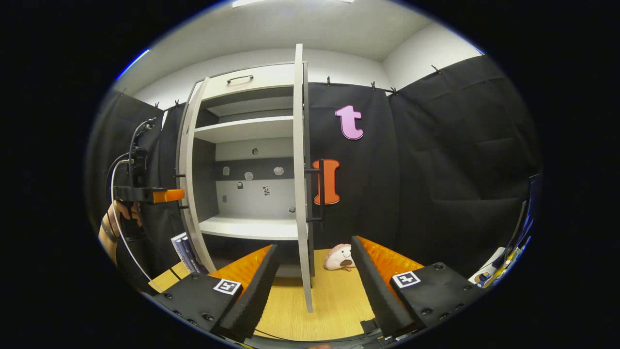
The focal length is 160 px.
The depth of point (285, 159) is 32 cm.
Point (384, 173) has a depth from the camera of 40 cm.
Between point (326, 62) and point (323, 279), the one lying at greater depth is point (326, 62).
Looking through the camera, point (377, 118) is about 40 cm away.
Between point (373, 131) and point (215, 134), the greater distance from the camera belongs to point (373, 131).
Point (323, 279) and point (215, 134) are 38 cm apart.
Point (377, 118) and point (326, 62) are 47 cm apart.
